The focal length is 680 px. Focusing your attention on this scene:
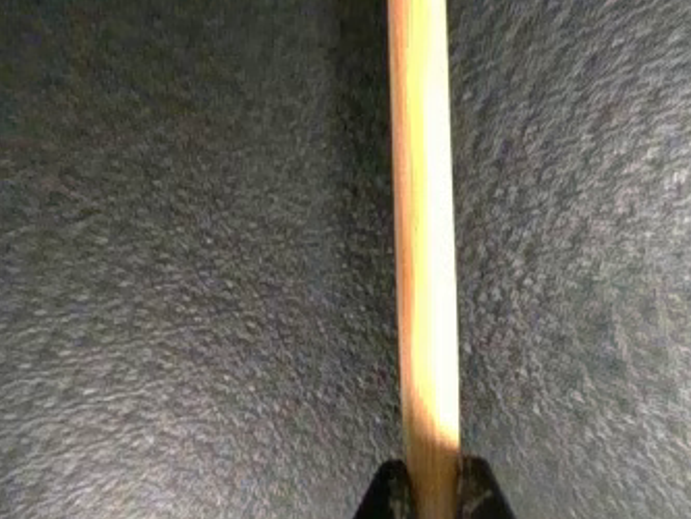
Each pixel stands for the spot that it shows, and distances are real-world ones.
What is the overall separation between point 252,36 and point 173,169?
0.021m

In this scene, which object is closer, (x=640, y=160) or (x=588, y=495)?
(x=640, y=160)

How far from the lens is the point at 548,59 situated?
8.5 cm

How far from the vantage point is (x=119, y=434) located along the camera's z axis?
0.372ft

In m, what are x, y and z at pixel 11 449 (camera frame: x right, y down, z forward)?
(-0.053, 0.030, 0.116)

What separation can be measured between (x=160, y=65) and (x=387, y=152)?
3.1cm

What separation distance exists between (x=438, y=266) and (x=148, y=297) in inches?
1.75

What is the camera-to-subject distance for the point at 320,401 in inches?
4.23

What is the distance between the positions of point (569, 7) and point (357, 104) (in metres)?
0.030

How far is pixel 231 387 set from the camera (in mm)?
108

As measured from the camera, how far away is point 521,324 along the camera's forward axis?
9.9 centimetres

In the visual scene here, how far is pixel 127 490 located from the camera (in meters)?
0.117

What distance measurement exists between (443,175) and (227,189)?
3.1 centimetres

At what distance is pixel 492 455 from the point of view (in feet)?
0.353

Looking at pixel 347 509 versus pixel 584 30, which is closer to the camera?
pixel 584 30

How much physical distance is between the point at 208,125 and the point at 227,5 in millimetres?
16

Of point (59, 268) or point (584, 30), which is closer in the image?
point (584, 30)

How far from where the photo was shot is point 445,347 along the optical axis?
0.088 meters

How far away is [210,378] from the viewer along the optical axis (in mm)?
108

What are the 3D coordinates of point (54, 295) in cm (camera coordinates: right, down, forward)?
(-4.2, 0.5, 10.6)

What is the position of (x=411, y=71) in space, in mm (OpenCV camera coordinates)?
(8, -23, 82)
